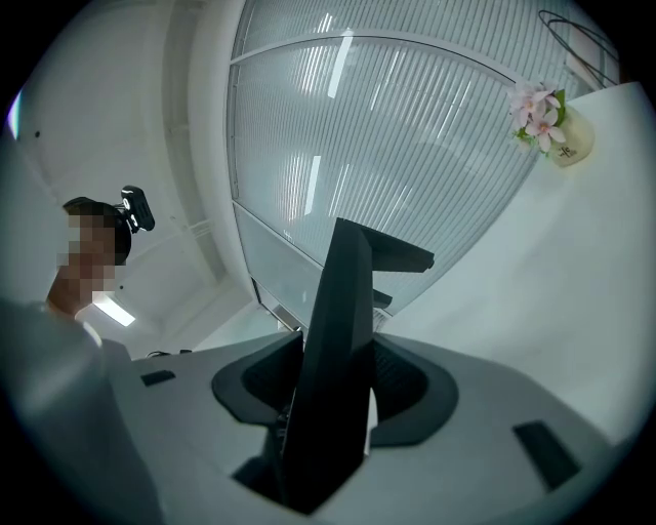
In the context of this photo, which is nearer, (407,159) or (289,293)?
(407,159)

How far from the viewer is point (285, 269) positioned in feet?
3.95

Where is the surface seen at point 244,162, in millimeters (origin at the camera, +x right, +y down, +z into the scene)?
(-596, -660, 879)

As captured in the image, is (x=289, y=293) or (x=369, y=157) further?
(x=289, y=293)

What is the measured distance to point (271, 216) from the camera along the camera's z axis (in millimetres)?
983

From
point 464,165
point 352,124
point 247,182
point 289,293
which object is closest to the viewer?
point 464,165

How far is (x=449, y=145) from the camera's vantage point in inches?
13.00

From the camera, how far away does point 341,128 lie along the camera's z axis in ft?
1.56

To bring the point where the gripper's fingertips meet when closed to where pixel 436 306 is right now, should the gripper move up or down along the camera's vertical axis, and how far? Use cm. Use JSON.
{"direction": "down", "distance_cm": 10.6}

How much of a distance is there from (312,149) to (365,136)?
24.4 cm

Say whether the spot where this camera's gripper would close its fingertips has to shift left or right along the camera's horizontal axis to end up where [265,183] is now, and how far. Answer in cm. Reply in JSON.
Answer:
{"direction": "left", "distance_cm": 39.5}

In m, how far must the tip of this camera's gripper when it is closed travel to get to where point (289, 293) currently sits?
1.39

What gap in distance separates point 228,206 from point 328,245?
1.14m

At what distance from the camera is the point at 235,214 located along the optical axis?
127.4 centimetres

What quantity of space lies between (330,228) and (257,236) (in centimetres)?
77.0

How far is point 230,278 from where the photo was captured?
2.73 meters

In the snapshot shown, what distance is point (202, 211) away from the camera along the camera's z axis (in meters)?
1.87

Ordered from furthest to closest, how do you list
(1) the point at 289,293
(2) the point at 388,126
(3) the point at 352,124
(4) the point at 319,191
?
(1) the point at 289,293 → (4) the point at 319,191 → (3) the point at 352,124 → (2) the point at 388,126

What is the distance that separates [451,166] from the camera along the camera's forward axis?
0.36 meters

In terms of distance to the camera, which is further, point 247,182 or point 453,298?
point 247,182

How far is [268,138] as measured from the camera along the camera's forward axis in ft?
2.21

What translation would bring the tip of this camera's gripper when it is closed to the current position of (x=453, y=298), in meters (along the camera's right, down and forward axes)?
(0.367, 0.065, 0.278)

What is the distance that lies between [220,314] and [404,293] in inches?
117.84

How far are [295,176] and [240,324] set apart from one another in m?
2.57

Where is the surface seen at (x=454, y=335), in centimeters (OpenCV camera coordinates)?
(28.7, 18.0, 28.6)

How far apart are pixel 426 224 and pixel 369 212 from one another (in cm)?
22.2

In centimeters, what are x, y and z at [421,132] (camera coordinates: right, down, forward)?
(27.3, -38.4, 35.5)
